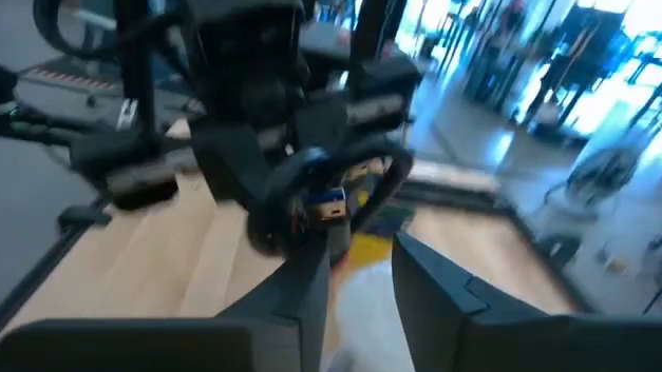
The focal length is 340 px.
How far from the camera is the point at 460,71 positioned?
4884 millimetres

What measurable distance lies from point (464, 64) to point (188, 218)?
5115mm

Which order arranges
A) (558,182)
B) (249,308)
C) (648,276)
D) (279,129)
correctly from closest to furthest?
(249,308)
(279,129)
(648,276)
(558,182)

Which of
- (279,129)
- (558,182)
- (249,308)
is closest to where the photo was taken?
(249,308)

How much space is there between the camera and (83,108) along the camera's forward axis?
242.0 cm

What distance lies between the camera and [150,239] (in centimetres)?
45.9

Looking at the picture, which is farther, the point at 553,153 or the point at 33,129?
the point at 553,153

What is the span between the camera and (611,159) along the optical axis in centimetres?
258.7

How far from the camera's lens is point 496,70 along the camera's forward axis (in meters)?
4.653

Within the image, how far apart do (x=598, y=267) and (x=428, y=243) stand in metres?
2.300

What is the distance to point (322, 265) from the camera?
0.082 meters

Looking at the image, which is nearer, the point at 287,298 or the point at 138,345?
the point at 138,345

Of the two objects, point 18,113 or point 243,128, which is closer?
point 243,128

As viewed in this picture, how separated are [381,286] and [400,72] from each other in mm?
151

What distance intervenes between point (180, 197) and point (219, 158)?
1.400 feet

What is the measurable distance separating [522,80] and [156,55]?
4994 millimetres

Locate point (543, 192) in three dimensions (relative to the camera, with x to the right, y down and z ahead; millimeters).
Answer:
(1868, 57, 2998)

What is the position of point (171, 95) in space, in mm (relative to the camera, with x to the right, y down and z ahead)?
(-1278, -727, 2731)

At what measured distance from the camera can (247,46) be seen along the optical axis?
0.543 ft

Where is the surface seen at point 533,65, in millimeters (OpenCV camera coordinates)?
(2593, -1538, 4361)

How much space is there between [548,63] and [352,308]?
5066 mm

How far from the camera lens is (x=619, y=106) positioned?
11.565 feet

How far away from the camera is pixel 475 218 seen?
2.276 ft
